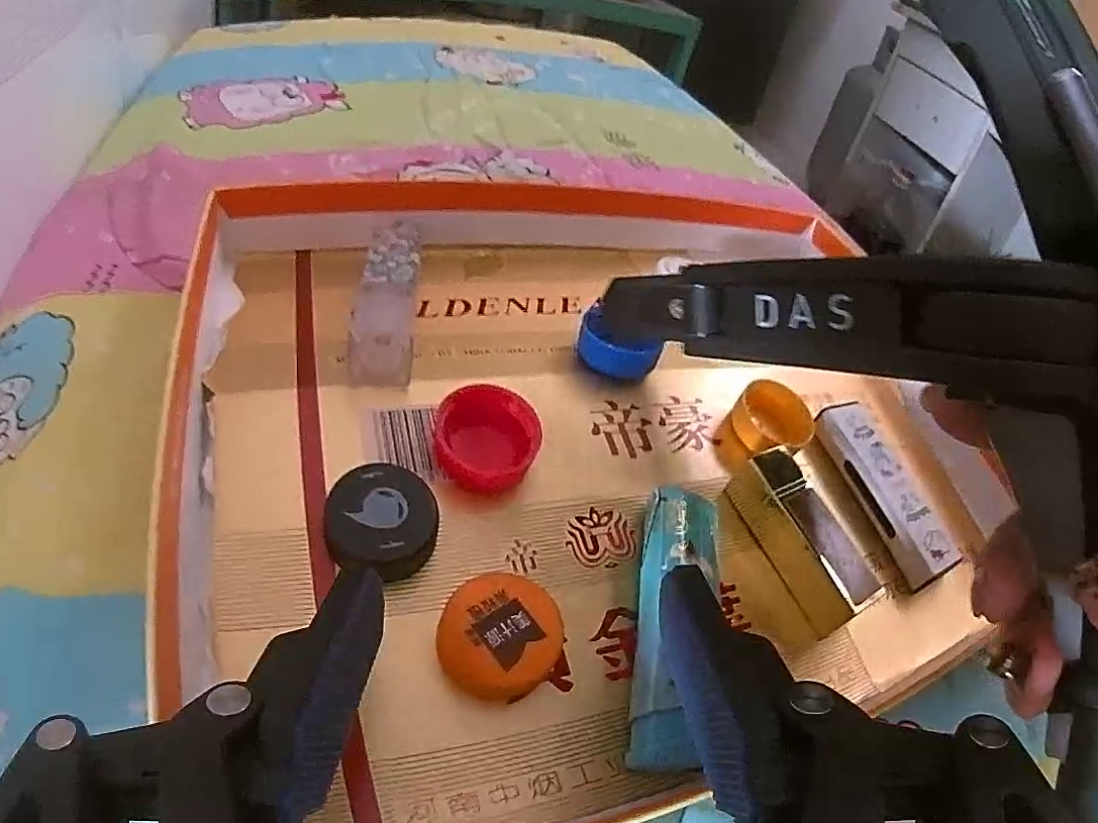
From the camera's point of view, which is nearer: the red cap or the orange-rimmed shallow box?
the orange-rimmed shallow box

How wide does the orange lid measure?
0.029 m

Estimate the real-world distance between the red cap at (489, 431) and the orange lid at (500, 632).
0.065 m

